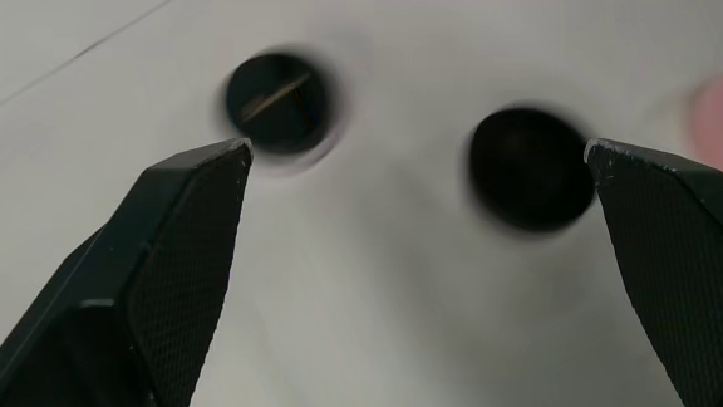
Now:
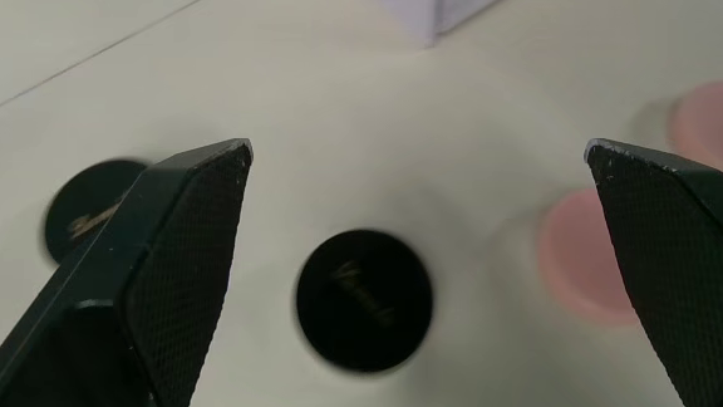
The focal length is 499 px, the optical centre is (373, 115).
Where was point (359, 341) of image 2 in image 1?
[531, 197]
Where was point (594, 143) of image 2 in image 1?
on the gripper
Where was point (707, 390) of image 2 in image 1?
on the gripper
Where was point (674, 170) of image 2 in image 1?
on the gripper
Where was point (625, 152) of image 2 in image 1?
on the gripper
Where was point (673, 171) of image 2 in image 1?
on the gripper
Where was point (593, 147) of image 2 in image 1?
on the gripper
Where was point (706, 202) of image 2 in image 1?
on the gripper
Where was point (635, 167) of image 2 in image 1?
on the gripper
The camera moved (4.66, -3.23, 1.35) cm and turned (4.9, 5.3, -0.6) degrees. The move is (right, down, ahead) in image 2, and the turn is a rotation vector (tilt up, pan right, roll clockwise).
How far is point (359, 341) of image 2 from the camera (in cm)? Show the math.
Match in image 1: (531, 197)
Lens distortion: small
Corrected for the turn = (531, 197) rotated by (-4.9, -5.3, 0.6) degrees = (483, 240)
Parallax in x = 483 - 359 = 124 px
Pixels from centre = 483 - 373 = 110 px
Depth = (focal length * move right - pixels from centre * move ahead) / parallax = (499 * 4.66 - 110 * 1.35) / 124 = (2325.34 - 148.5) / 124 = 2176.84 / 124 = 17.6 cm
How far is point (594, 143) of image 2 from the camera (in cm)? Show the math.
Match in image 1: it moves with the camera, so can't triangulate
Estimated depth ≈ 10.0 cm
